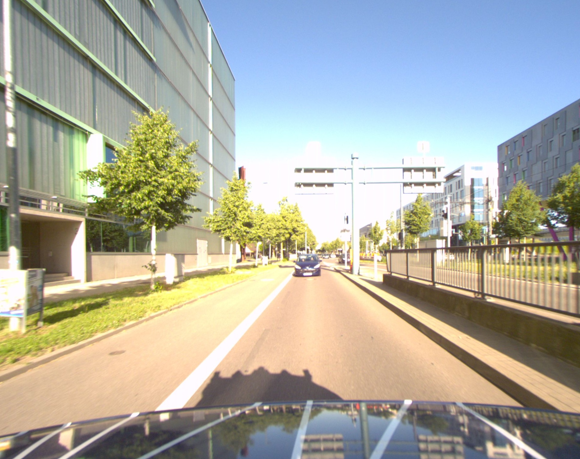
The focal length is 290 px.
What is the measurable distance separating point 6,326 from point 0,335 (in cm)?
97

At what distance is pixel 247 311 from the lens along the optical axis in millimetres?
8377

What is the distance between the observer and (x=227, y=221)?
20.9m

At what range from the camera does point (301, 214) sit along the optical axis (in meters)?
50.0

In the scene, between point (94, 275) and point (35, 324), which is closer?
point (35, 324)

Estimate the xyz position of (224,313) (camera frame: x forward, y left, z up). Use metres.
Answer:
(8.23, 1.84, -2.40)

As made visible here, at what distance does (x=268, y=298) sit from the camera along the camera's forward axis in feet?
35.2

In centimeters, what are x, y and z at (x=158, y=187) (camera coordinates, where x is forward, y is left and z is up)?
(1065, 451, 143)

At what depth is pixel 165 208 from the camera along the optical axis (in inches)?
446

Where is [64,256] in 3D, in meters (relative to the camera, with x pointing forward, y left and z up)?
(14.19, 10.36, -1.34)

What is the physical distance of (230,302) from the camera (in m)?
10.1

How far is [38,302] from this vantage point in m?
6.31

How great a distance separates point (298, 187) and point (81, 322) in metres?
14.1

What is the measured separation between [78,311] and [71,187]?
9.05 m

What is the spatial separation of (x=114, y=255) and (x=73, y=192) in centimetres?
384

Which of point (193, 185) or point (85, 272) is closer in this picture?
point (193, 185)

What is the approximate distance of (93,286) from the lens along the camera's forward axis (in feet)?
45.3

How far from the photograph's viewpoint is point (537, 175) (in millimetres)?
57858

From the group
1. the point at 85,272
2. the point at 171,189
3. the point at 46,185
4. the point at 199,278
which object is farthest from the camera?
the point at 199,278

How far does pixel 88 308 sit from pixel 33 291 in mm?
2938

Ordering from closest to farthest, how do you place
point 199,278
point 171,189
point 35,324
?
point 35,324, point 171,189, point 199,278

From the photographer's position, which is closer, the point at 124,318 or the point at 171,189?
the point at 124,318

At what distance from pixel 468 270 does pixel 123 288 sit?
13.3 meters
